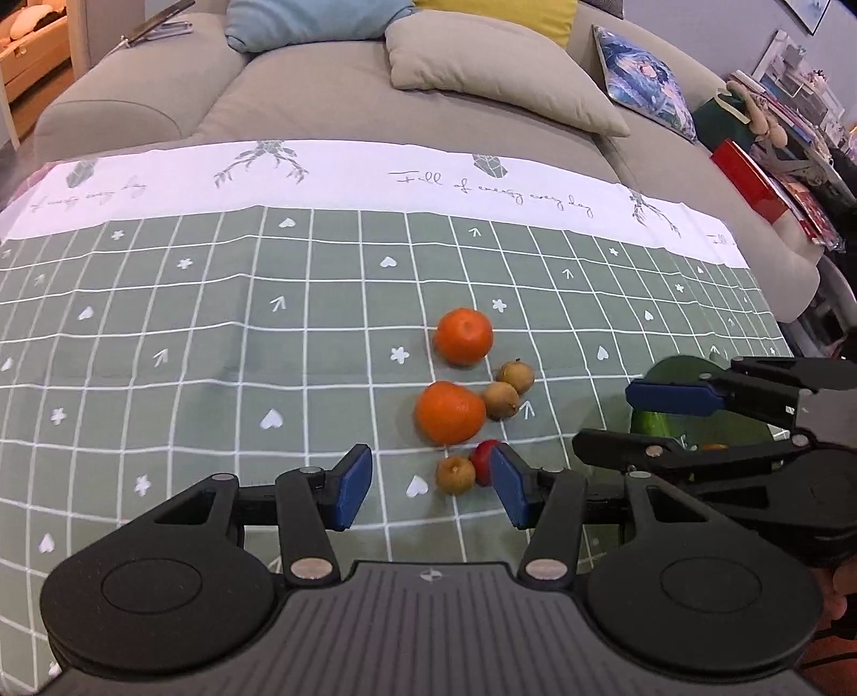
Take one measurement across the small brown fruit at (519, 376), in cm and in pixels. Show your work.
Real span ≈ 2.7 cm
Edges: (502, 365), (532, 385)
Apparent span = √((532 − 502)² + (385 − 365)²) = 36 px
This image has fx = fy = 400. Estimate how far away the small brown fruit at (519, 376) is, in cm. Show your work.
Depth = focal length × real span / apparent span = 400 × 2.7 / 36 = 30.0 cm
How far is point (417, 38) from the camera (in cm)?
53.3
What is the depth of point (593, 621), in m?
0.044
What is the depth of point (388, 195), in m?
0.397
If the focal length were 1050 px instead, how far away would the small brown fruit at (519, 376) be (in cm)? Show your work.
Depth = focal length × real span / apparent span = 1050 × 2.7 / 36 = 78.8 cm
